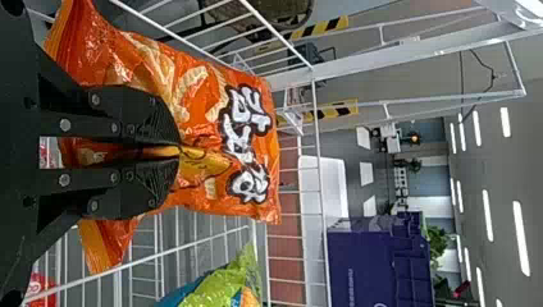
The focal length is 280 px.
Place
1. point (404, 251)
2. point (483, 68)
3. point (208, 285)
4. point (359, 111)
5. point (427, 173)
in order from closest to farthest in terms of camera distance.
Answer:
point (208, 285), point (404, 251), point (483, 68), point (359, 111), point (427, 173)

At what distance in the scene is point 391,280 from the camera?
83.7 centimetres

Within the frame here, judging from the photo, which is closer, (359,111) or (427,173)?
(359,111)

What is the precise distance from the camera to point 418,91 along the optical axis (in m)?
1.720

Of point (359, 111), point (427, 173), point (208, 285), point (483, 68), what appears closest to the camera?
point (208, 285)

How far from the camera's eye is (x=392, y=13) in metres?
1.832

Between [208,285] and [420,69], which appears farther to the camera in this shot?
[420,69]

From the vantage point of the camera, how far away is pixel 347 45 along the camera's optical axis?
193.1 cm

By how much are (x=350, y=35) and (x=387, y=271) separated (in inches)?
63.58

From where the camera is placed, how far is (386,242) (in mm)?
848

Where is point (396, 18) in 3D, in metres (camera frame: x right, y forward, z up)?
(0.823, 1.815, 0.885)

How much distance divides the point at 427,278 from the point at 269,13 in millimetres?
1458

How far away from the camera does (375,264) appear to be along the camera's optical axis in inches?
33.99

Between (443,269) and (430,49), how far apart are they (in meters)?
8.680

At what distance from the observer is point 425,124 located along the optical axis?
24.985ft

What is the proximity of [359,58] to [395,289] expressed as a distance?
0.788m

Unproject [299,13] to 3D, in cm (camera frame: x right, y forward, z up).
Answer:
(15.7, 158.2, 79.8)

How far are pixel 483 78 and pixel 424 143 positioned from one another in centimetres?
685.2

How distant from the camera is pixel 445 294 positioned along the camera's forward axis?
17.501 feet

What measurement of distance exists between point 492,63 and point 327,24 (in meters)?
1.067

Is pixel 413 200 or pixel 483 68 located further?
pixel 413 200

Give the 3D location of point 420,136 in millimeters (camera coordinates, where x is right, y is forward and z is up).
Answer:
(4152, 7689, 451)

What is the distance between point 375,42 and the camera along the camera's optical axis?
184.8cm
